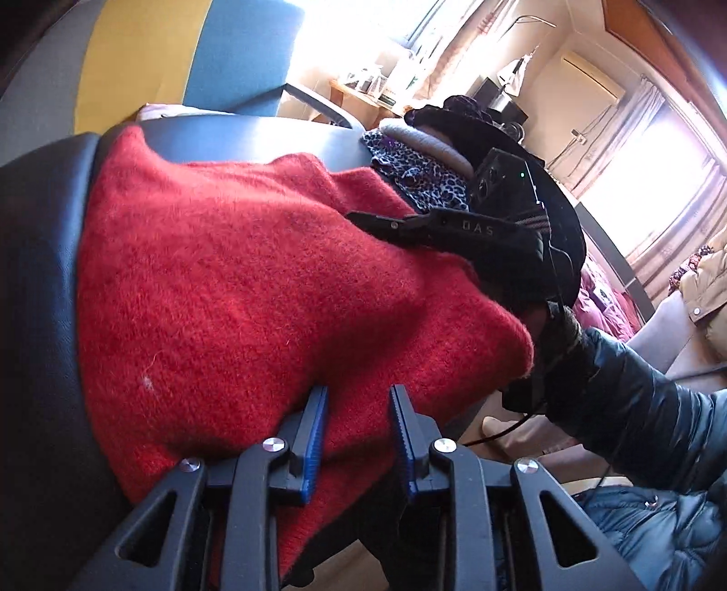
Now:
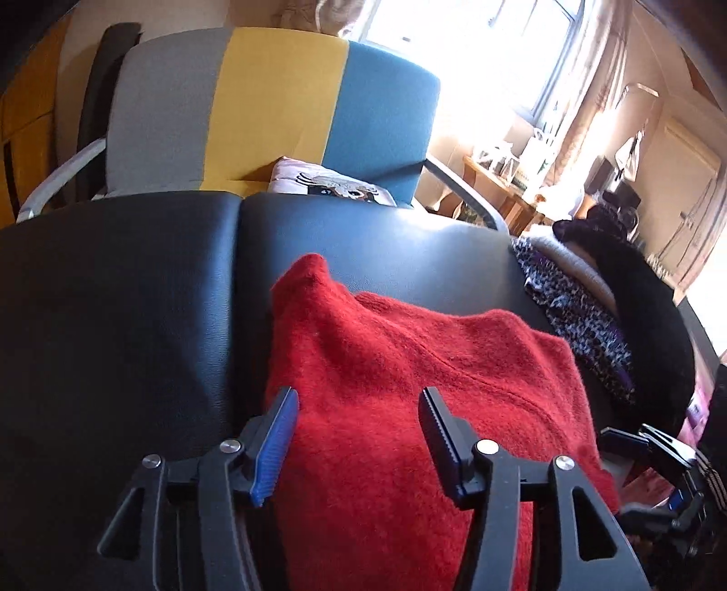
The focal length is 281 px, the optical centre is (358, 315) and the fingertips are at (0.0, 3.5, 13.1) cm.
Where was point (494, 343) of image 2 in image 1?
[291, 167]
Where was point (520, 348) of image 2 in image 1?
[317, 175]
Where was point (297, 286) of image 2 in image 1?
[112, 154]
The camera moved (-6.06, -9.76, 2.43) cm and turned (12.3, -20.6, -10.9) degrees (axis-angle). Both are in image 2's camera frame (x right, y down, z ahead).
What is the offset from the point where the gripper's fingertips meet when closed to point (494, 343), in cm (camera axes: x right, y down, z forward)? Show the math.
In image 1: (291, 167)
Lens distortion: too large to triangulate
Depth: about 20.2 cm
Right of the camera: about 10.7 cm
Down from the camera: about 2.1 cm
From the fingertips = (right, down, depth) - fingertips = (10.7, 2.1, 20.2) - (0.0, 3.5, 13.1) = (10.7, -1.4, 7.1) cm
Between the fingers? no
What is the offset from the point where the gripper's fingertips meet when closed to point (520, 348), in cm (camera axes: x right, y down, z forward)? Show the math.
In image 1: (317, 175)
Lens distortion: too large to triangulate
Depth: about 19.2 cm
Right of the camera: about 12.7 cm
Down from the camera: about 2.6 cm
From the fingertips = (right, down, depth) - fingertips = (12.7, 2.6, 19.2) - (0.0, 3.5, 13.1) = (12.7, -0.9, 6.1) cm
Between the fingers? no
